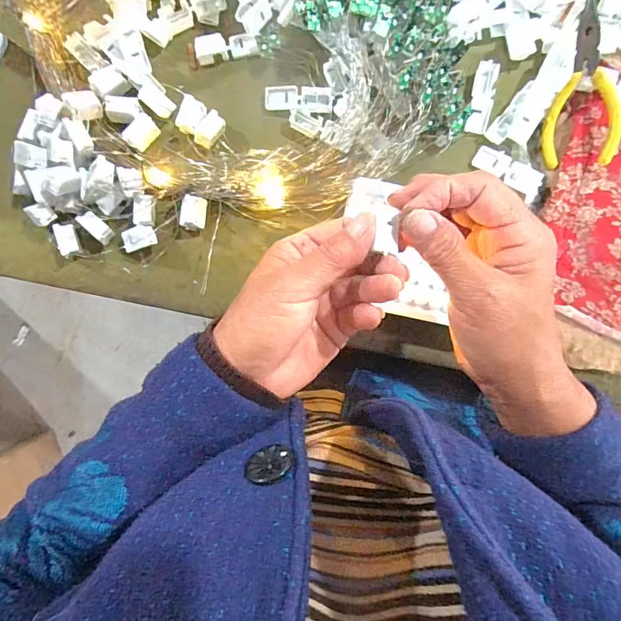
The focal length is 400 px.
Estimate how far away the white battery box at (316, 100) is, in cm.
33.3
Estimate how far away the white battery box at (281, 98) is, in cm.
33.4
